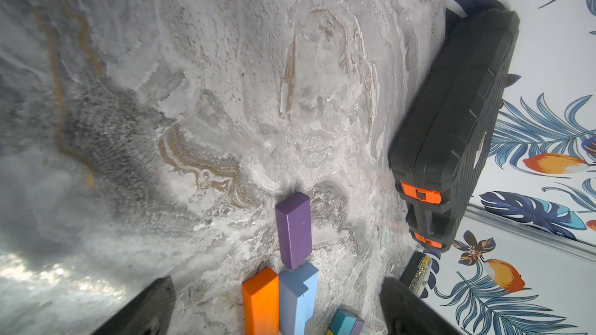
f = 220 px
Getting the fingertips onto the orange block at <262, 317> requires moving 12mm left, 101mm down and 49mm forward.
